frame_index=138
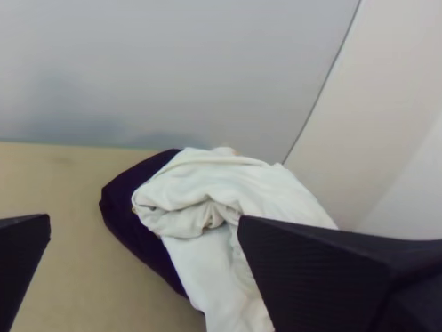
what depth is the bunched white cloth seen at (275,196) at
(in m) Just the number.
0.329
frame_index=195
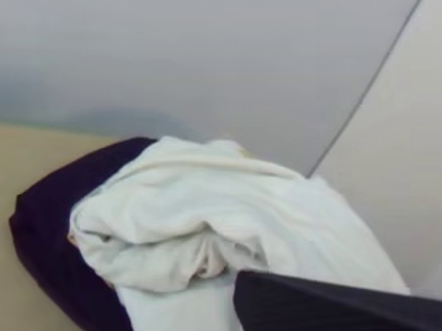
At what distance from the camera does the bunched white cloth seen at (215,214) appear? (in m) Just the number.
0.293
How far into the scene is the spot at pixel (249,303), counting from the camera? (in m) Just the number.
0.104
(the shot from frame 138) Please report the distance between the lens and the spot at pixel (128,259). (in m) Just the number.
0.377
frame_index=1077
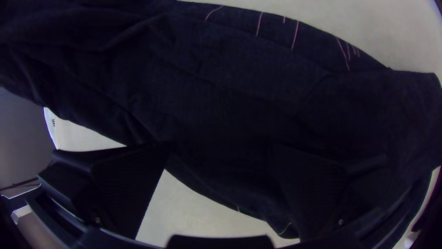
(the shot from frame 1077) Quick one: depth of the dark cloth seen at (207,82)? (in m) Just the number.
0.109
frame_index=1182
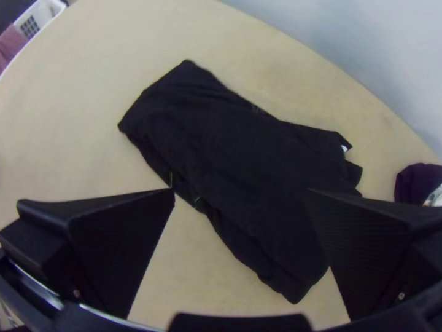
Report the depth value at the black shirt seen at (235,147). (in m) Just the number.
0.271
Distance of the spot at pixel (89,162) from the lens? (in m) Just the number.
0.278
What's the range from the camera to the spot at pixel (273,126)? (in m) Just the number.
0.281
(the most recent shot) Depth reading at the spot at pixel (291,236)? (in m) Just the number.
0.243
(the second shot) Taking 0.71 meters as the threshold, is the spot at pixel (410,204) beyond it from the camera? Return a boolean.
True
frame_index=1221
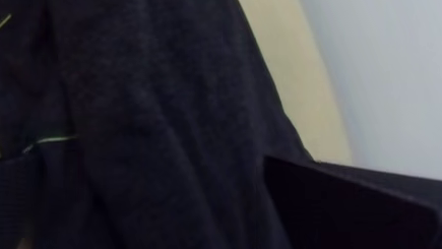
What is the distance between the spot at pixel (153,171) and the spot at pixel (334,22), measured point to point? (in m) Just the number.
0.376
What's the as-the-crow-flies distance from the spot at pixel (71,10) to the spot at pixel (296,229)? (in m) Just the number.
0.097
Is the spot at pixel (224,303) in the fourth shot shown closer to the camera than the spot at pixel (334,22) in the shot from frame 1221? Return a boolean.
True
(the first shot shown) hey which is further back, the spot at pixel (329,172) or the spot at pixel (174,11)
spot at pixel (329,172)
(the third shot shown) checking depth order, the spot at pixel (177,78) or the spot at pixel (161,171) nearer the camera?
spot at pixel (161,171)
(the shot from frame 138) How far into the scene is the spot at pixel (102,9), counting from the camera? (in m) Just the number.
0.408
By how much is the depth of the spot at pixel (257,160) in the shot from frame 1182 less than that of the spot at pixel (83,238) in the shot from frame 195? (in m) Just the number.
0.052
